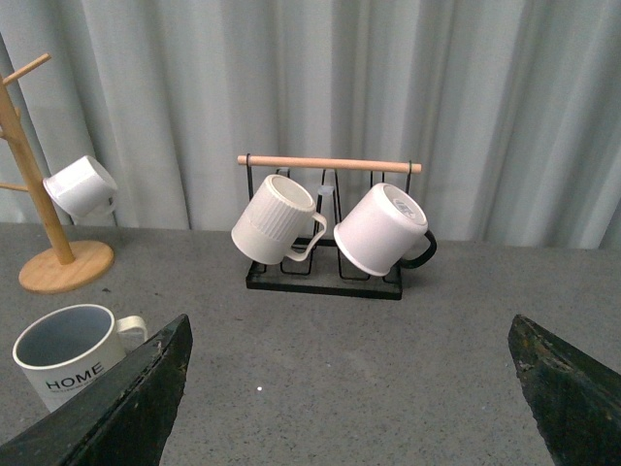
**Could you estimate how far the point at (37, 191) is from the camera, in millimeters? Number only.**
529

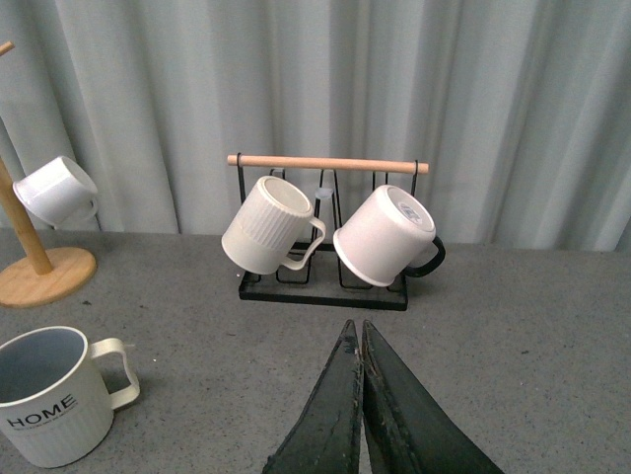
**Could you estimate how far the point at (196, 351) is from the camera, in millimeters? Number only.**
452

